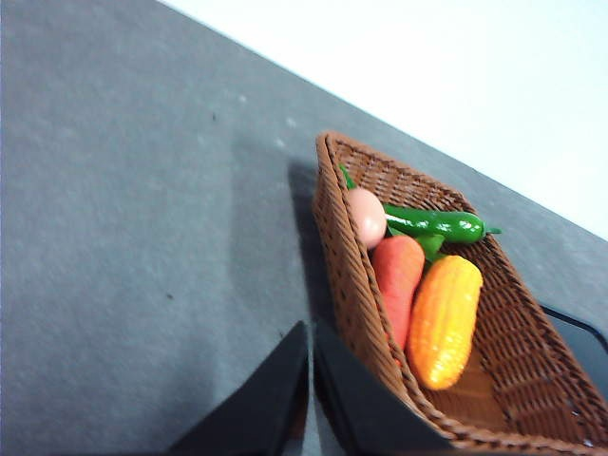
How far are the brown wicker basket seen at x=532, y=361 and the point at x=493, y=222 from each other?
Roughly 38.2 centimeters in a straight line.

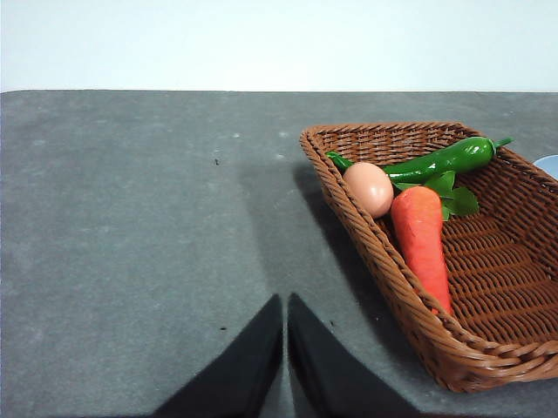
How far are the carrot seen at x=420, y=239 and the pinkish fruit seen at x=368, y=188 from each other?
Roughly 7.3 centimeters in a straight line.

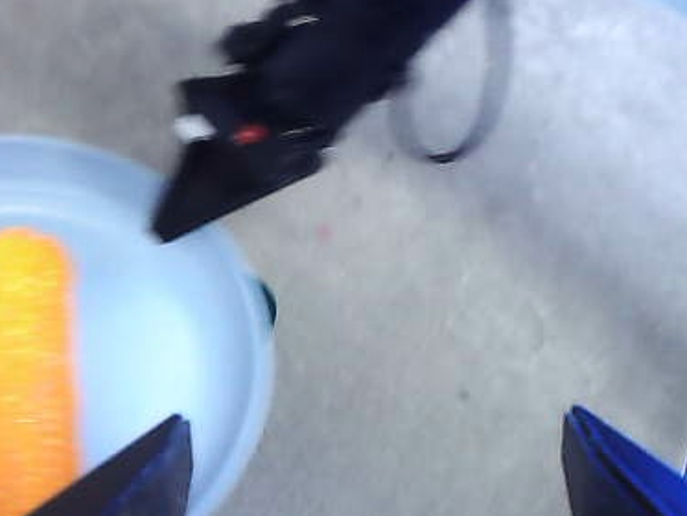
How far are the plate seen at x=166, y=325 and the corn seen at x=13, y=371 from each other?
Roughly 7.8 centimeters in a straight line.

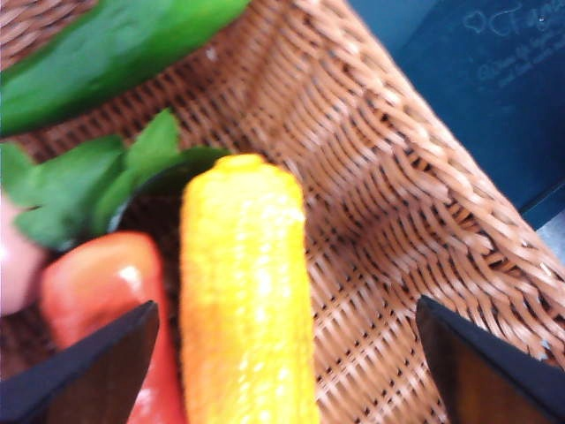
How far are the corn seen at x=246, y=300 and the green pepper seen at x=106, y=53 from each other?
Roughly 10.5 centimeters in a straight line.

